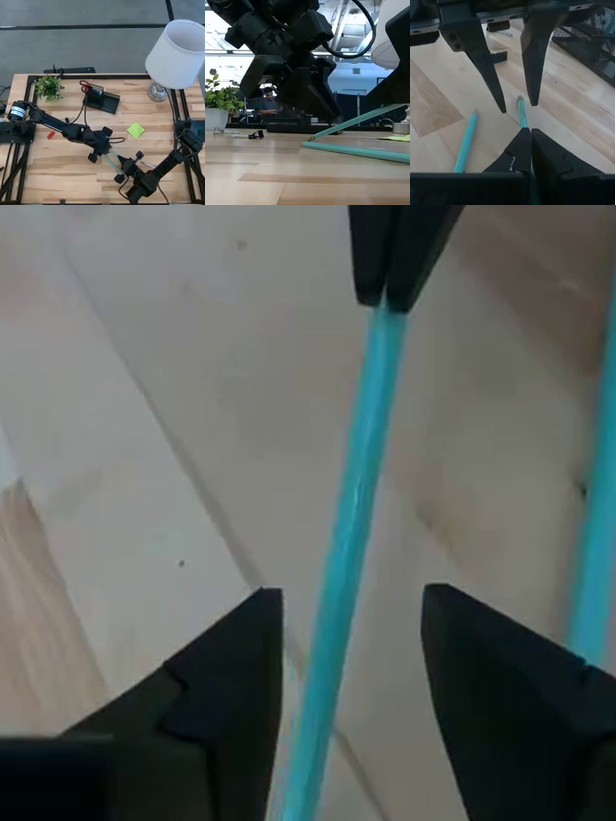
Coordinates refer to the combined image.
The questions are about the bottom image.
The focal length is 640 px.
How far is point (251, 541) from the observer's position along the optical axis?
0.162 m

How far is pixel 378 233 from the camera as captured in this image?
0.326 ft

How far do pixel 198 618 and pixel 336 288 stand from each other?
100 mm

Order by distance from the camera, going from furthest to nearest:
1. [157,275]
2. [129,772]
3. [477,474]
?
[157,275] → [477,474] → [129,772]

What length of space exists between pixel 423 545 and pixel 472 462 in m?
0.024

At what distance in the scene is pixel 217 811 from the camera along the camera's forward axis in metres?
0.060

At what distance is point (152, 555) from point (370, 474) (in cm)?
7.7

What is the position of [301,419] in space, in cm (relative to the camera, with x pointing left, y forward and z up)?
(0.2, 17.0, 2.5)

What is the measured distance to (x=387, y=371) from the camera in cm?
11.1

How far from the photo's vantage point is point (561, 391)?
15.4 cm

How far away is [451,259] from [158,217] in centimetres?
10.0

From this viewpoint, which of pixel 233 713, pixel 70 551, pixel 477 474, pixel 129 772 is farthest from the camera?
pixel 70 551

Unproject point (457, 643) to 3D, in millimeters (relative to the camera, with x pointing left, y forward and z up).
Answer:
(-20, 87, -18)

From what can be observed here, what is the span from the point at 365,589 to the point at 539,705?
0.085 meters

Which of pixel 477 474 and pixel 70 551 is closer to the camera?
pixel 477 474

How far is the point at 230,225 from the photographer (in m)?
0.201

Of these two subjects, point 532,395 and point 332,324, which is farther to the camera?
point 332,324

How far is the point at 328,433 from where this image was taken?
0.547 ft

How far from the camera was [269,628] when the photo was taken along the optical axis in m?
0.088

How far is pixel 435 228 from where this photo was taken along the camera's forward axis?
98 millimetres

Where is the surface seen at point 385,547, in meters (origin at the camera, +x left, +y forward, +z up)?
(-0.018, 0.152, -0.008)

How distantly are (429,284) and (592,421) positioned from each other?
0.058m
